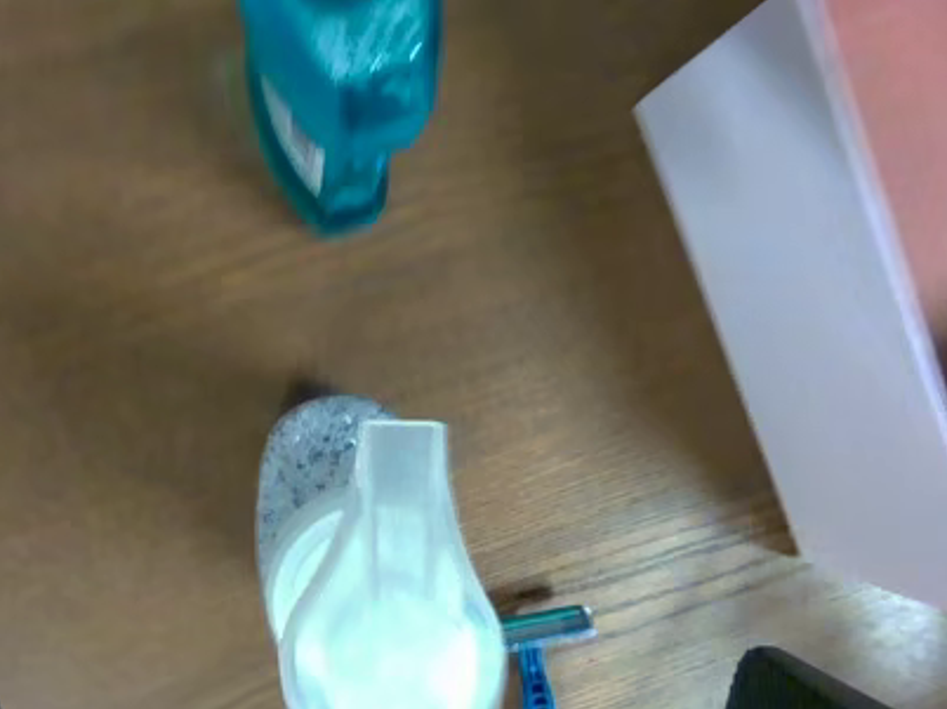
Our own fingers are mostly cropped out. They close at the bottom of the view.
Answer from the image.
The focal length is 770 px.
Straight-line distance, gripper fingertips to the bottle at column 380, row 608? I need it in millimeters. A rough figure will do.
22mm.

